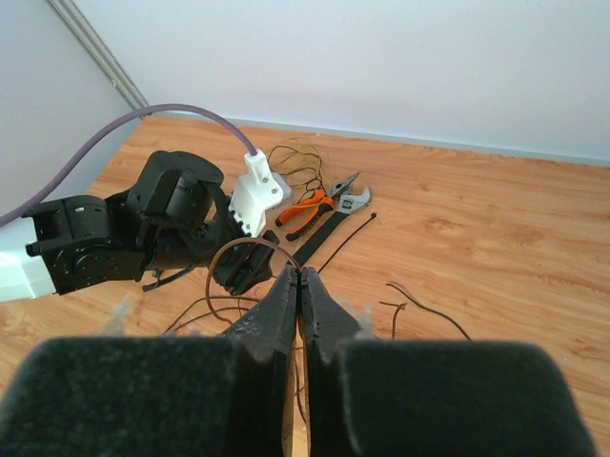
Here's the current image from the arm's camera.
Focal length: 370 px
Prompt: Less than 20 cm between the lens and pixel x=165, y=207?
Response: no

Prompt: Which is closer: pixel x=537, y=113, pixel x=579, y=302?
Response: Between pixel x=537, y=113 and pixel x=579, y=302, the one that comes first in depth is pixel x=579, y=302.

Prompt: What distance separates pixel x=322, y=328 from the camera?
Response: Pixel x=322, y=328 is at a depth of 8.4 cm.

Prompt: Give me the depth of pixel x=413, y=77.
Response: The range from the camera to pixel x=413, y=77 is 56.7 cm.

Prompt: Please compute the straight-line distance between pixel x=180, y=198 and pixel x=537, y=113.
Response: The straight-line distance between pixel x=180, y=198 and pixel x=537, y=113 is 50.9 cm.

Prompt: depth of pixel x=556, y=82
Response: The camera sees pixel x=556, y=82 at a depth of 48.4 cm.

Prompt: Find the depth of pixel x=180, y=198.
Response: The estimated depth of pixel x=180, y=198 from the camera is 35.3 cm.

